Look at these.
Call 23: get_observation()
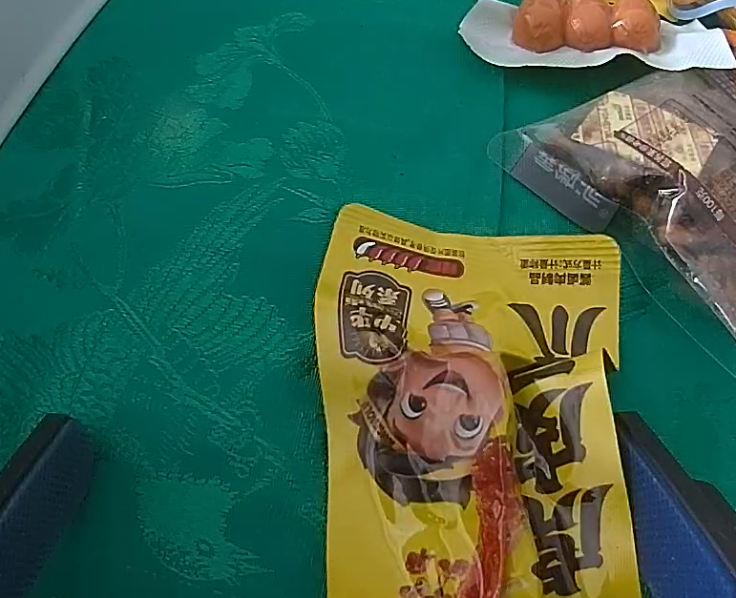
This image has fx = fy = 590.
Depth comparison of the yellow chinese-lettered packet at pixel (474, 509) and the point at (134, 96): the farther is the point at (134, 96).
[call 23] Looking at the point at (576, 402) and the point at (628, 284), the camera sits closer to the point at (576, 402).
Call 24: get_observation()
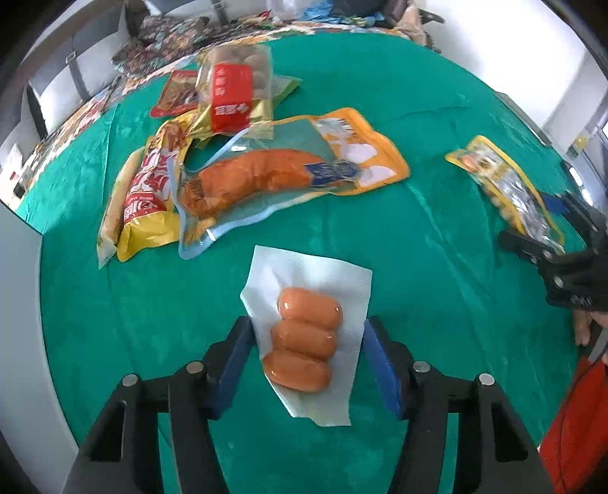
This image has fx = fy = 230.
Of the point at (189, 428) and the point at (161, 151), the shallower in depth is the point at (189, 428).
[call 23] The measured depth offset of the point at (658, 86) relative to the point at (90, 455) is 0.046 meters.
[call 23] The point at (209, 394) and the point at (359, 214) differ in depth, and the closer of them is the point at (209, 394).
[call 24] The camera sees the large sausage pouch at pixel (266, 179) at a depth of 0.145 meters.
